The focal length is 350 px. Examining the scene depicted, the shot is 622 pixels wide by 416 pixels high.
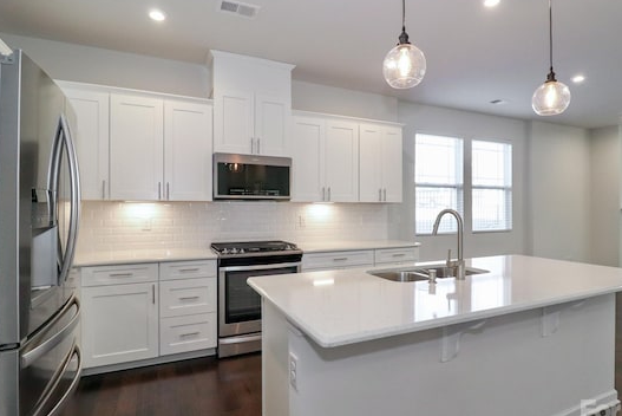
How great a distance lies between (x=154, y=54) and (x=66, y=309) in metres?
2.71

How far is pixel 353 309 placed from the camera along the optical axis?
4.72 feet

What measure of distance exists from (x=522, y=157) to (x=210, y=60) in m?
5.26

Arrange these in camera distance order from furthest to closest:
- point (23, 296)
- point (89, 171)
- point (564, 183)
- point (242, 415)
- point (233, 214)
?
point (564, 183) → point (233, 214) → point (89, 171) → point (242, 415) → point (23, 296)

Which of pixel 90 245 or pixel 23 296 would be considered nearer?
pixel 23 296

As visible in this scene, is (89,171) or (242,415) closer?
(242,415)

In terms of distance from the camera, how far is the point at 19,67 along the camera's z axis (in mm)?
1351

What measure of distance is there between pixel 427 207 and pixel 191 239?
10.8 feet

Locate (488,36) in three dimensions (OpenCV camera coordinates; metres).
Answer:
(1.55, -1.50, 3.07)

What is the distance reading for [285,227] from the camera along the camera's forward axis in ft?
13.4

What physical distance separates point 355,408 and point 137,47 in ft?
11.6

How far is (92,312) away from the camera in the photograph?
282cm

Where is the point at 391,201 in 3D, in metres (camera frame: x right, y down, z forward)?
(1.01, -0.08, 4.39)

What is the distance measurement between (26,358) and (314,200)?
2.88 metres

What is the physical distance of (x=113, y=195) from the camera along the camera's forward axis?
3.15m

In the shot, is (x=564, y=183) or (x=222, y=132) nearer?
(x=222, y=132)

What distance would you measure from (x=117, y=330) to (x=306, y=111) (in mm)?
2766

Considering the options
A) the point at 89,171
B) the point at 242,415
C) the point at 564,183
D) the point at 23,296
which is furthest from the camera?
the point at 564,183

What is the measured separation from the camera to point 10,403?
4.27 feet

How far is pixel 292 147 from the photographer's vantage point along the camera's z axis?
3.78m

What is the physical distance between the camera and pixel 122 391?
2.61m

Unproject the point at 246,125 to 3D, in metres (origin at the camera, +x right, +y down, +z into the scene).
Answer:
(-0.64, -0.81, 3.57)

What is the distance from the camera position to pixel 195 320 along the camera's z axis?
3.13m
